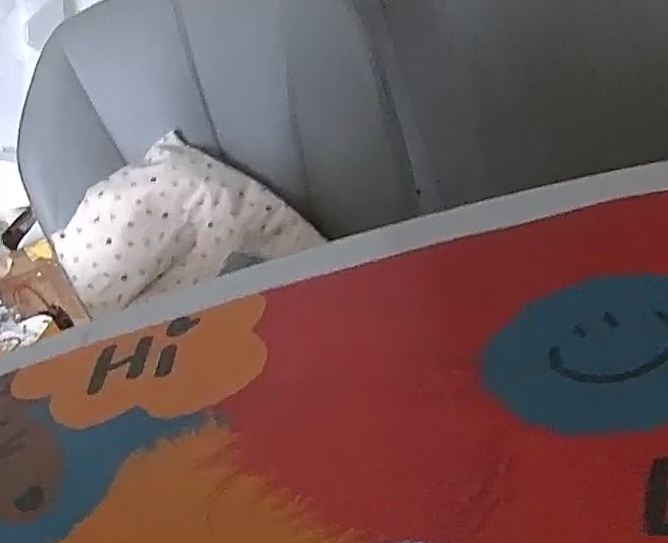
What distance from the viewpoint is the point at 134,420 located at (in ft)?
1.029

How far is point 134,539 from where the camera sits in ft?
0.809

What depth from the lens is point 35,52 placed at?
1.691 m

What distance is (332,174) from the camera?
0.884m

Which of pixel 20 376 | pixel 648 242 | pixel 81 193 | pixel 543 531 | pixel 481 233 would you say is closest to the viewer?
pixel 543 531

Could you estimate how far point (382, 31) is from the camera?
5.756ft

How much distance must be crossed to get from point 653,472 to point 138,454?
0.197 meters

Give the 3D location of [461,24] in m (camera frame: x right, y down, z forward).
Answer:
(0.303, -0.607, 1.730)

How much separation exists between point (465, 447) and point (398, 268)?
0.132 metres

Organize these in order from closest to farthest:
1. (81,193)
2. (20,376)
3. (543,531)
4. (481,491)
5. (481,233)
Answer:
1. (543,531)
2. (481,491)
3. (481,233)
4. (20,376)
5. (81,193)

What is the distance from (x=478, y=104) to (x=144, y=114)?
109.2 cm

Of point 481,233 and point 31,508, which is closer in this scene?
point 31,508

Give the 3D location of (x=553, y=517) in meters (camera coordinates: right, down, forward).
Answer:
(0.063, 0.068, 0.198)

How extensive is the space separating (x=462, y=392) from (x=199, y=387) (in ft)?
0.396

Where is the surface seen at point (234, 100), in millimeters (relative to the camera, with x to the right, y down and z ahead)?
(-122, -219, 927)

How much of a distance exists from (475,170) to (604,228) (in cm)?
162.8

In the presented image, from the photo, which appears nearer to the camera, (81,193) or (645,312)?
(645,312)

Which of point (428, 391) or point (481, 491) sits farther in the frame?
point (428, 391)

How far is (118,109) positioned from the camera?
36.86 inches

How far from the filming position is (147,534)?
247mm

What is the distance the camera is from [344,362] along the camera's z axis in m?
0.298

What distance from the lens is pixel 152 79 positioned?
93.0 centimetres

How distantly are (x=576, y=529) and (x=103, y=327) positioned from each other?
0.300 meters
